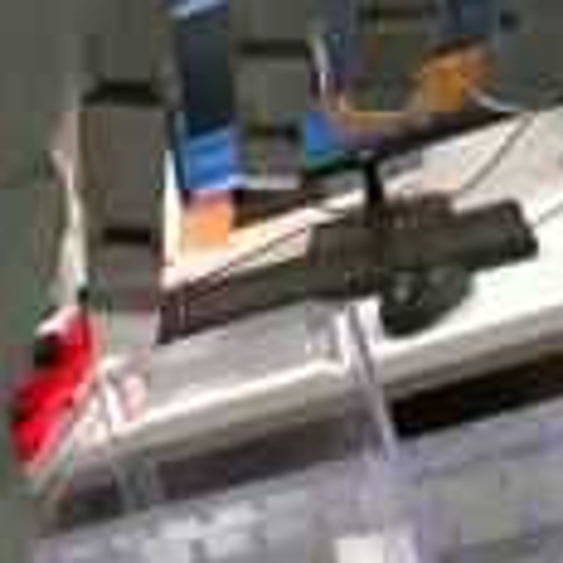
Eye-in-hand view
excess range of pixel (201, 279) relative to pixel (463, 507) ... 0.713 meters.
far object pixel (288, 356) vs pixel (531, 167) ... Pixel (531, 167).
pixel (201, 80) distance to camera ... 0.966 meters.
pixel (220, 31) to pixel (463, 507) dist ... 0.795 meters.
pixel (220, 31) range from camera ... 0.957 meters.
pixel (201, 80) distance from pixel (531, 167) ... 0.510 meters.
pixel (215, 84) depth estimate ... 0.963 meters.
